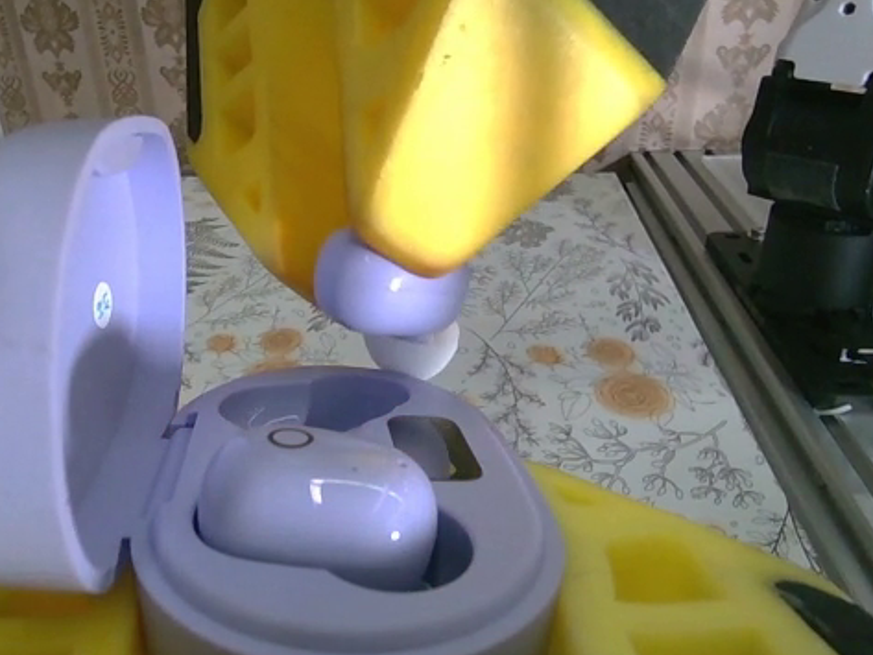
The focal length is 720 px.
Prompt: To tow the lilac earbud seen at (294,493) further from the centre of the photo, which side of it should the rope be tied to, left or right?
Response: left

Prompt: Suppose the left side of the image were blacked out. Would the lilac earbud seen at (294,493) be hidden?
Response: yes

